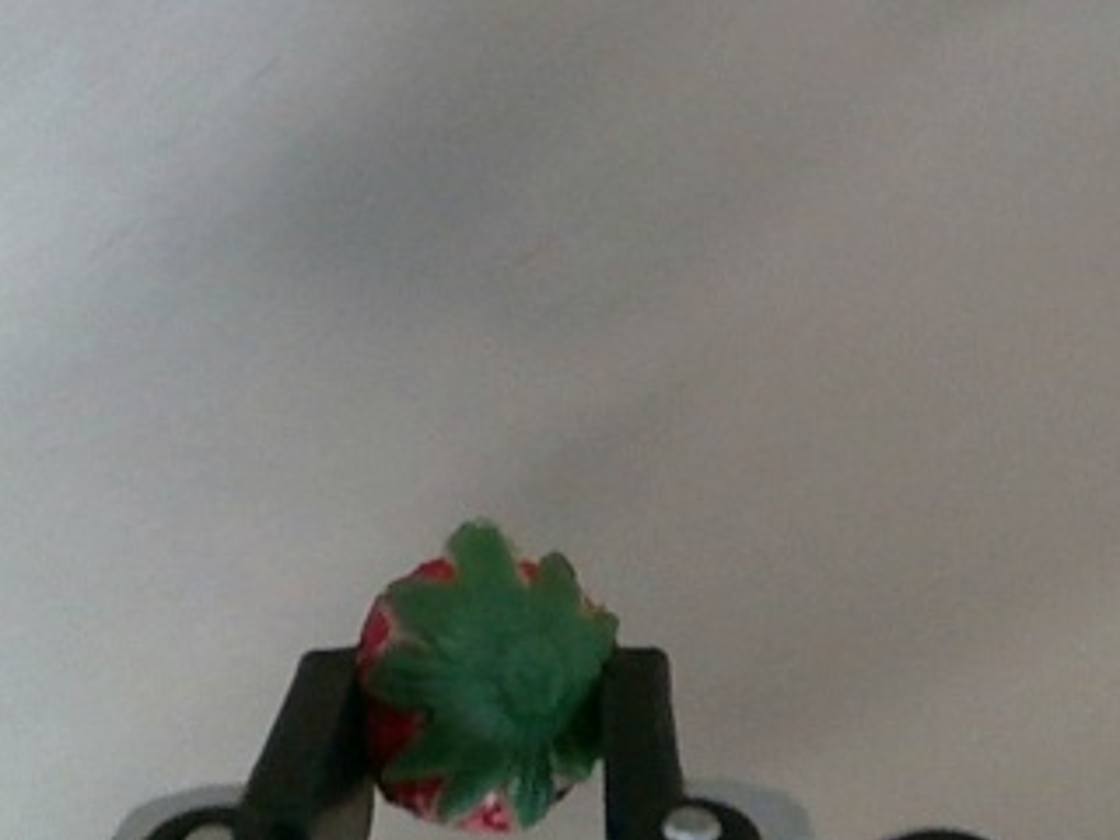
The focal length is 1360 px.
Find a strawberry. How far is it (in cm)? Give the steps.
Position in the image: (488, 680)
Opposite edges: (456, 828), (504, 538)
Size in the image = sqrt((504 - 456)^2 + (828 - 538)^2) = 294 px
Real size ≈ 3.2 cm
Distance = focal length * real size / size in the image = 1360 * 3.2 / 294 = 14.8 cm
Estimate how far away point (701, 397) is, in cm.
30.2
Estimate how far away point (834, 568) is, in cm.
32.2
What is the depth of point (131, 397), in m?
0.315
